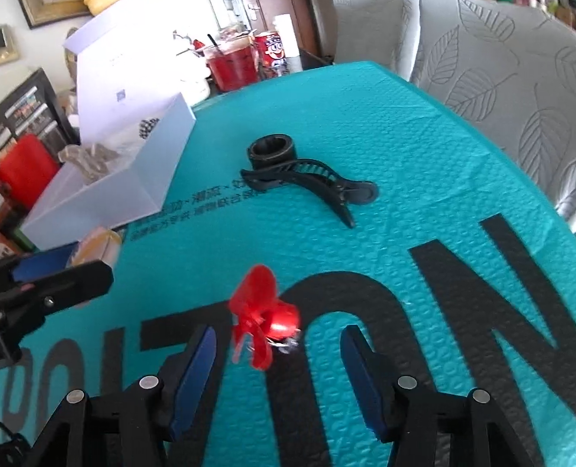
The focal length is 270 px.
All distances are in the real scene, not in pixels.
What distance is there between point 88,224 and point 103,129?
0.766 feet

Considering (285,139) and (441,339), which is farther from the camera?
(285,139)

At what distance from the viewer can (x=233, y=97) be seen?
39.8 centimetres

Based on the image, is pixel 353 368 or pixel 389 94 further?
pixel 389 94

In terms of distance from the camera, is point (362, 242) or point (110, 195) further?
point (110, 195)

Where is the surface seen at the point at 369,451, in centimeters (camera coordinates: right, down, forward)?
(3.8, 9.6, 8.5)

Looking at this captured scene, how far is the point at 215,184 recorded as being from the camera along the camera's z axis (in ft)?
0.796

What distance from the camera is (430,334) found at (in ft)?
0.382

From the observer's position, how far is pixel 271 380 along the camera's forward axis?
4.70 inches

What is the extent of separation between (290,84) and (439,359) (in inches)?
15.62

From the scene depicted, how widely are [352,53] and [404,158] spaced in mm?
747

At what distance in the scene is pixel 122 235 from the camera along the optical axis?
0.754 feet

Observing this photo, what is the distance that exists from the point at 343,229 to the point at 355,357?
0.099 metres

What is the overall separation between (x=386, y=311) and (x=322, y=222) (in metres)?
0.076

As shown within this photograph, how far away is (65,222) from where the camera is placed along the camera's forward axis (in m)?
0.224

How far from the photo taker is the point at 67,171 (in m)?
0.319

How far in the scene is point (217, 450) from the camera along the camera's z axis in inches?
3.80

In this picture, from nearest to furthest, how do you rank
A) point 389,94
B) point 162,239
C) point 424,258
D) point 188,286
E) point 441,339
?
point 441,339 < point 424,258 < point 188,286 < point 162,239 < point 389,94

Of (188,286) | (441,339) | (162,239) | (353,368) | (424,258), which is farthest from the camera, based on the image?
(162,239)

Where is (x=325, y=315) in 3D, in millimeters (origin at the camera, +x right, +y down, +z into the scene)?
(21, 44, 138)

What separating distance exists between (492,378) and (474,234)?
0.094m

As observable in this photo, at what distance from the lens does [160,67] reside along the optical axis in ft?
1.085

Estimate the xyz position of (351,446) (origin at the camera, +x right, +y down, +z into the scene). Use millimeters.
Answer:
(30, 95, 89)
